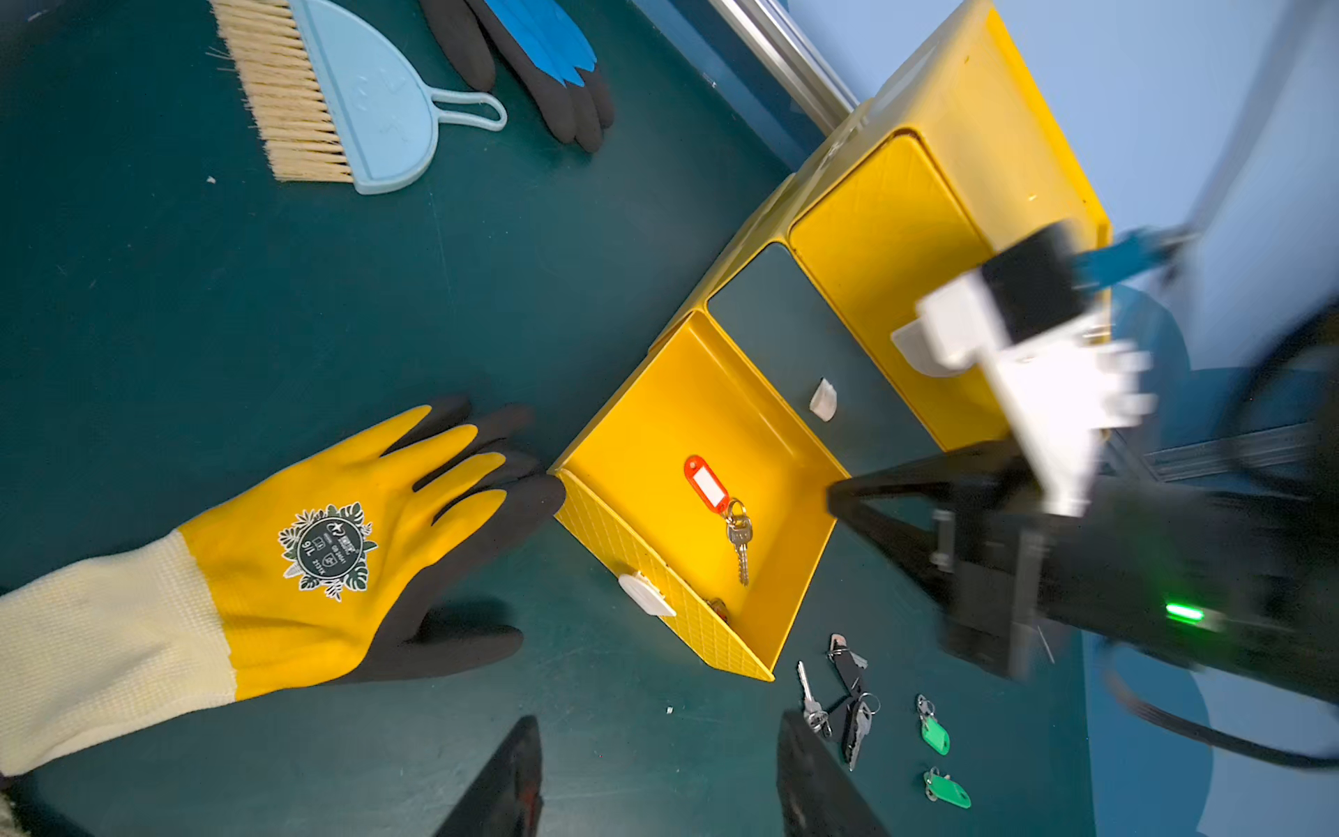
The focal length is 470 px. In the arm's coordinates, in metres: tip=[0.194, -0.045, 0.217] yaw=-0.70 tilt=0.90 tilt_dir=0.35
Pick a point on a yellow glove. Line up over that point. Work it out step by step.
Yellow glove: at (286, 594)
Spot straight below the gripper: (476, 636)
Gap right in the picture ≈ -0.083 m
Gap up in the picture ≈ 0.020 m
Picture right, in the arm's axes = (cos(yaw), sin(yaw)) = (cos(-0.70), sin(-0.70)) = (0.765, -0.644)
Picture up, in the arm's axes = (-sin(yaw), cos(yaw)) = (0.644, 0.765)
Move = gap right · picture right + gap up · picture up = -0.083 · (0.765, -0.644) + 0.020 · (0.644, 0.765) = (-0.051, 0.069) m
Target = tip + move = (0.194, -0.045) + (-0.051, 0.069) = (0.143, 0.024) m
Length of the move = √((-0.051)² + 0.069²) = 0.086 m
Already lined up (within 0.02 m)? 0.086 ≥ 0.02, so no
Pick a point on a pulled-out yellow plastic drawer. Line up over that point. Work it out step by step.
Pulled-out yellow plastic drawer: at (694, 405)
Spot straight below the gripper: (476, 636)
Gap right in the picture ≈ 0.154 m
Gap up in the picture ≈ 0.153 m
Picture right, in the arm's axes = (cos(yaw), sin(yaw)) = (cos(-0.70), sin(-0.70)) = (0.765, -0.644)
Picture up, in the arm's axes = (-sin(yaw), cos(yaw)) = (0.644, 0.765)
Move = gap right · picture right + gap up · picture up = 0.154 · (0.765, -0.644) + 0.153 · (0.644, 0.765) = (0.216, 0.018) m
Target = tip + move = (0.194, -0.045) + (0.216, 0.018) = (0.410, -0.027) m
Length of the move = √(0.216² + 0.018²) = 0.217 m
Already lined up (within 0.02 m)? 0.217 ≥ 0.02, so no
